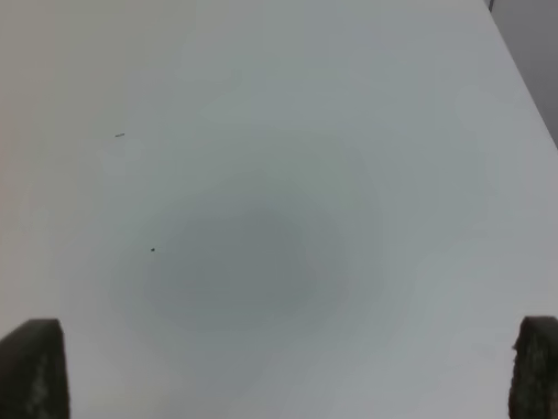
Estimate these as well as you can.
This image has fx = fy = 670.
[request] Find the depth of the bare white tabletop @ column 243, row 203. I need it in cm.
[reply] 48.6 cm
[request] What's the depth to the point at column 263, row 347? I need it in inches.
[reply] 16.0 in
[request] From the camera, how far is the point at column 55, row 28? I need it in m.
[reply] 0.633 m
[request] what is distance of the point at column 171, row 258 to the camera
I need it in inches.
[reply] 17.9 in
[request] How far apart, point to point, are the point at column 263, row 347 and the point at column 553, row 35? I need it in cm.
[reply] 55.6 cm
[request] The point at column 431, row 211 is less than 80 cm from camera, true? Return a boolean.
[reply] True
